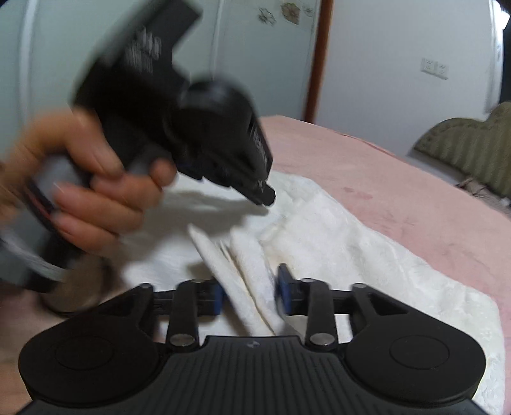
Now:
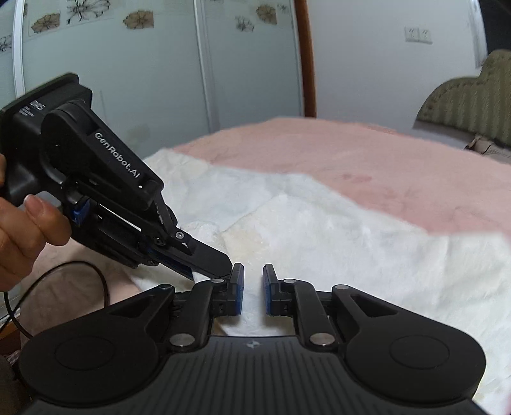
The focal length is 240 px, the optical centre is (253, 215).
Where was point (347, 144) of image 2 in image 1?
[349, 157]
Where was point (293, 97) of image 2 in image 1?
[296, 100]
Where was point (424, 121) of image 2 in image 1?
[421, 151]
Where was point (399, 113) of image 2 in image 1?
[397, 138]
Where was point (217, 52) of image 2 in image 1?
[233, 38]
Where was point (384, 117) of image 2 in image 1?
[381, 138]
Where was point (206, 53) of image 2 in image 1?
[222, 36]
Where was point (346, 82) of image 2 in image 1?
[351, 97]
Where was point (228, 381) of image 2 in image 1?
on the gripper
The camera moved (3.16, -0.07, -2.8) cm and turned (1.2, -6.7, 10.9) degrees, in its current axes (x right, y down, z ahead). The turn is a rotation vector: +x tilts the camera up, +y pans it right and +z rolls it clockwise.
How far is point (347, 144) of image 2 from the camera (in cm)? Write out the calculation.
Same point in image 1: (349, 157)
Lens distortion: too large to triangulate
Depth ≈ 52.5 cm
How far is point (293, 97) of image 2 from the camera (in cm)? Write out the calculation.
Same point in image 1: (296, 100)
Lens distortion: too large to triangulate
Depth ≈ 145.8 cm
